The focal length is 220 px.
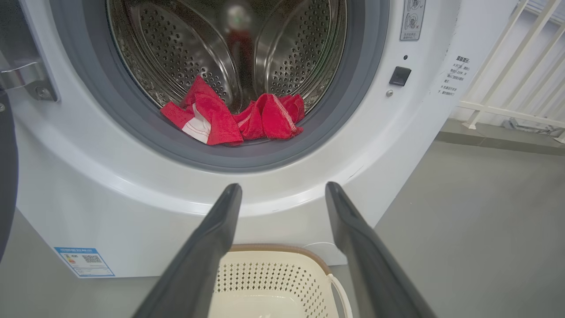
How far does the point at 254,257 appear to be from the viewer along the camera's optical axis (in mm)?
421

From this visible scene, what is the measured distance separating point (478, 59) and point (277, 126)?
0.256 metres

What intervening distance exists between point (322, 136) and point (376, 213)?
19.5 cm

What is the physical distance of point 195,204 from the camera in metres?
0.339

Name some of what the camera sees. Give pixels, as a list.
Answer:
- steel drum (176, 43)

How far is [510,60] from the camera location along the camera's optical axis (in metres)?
1.072

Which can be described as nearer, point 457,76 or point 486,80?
point 457,76

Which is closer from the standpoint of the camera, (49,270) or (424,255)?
(49,270)

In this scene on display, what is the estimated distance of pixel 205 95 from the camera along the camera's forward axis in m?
0.329

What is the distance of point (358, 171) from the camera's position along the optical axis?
0.336 meters

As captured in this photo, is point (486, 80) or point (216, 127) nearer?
point (216, 127)

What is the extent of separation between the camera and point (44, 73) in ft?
0.632

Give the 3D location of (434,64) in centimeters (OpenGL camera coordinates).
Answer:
(17.4, 12.1, -24.4)

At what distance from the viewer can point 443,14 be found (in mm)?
212

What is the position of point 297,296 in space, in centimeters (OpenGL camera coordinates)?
(3.1, -27.1, -45.7)

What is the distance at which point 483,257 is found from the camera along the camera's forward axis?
0.708 meters

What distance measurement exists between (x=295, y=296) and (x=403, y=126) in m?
0.393

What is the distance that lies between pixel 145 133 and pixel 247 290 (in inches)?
14.14
